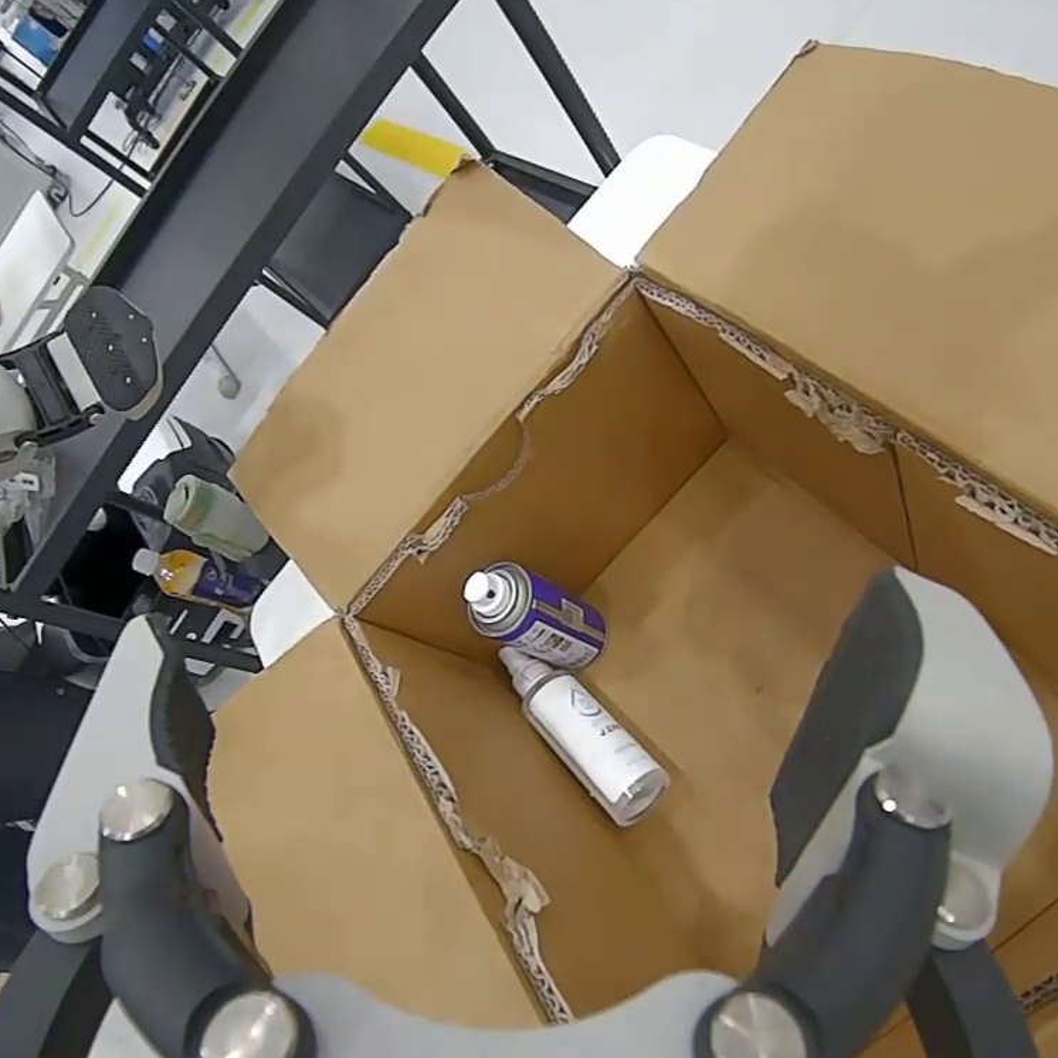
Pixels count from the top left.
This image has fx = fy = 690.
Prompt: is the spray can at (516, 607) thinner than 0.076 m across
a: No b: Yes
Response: b

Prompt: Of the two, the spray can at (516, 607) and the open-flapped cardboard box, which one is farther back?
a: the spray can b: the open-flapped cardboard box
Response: a

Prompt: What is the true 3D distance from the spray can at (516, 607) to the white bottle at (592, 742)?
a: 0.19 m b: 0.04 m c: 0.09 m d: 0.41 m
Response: c

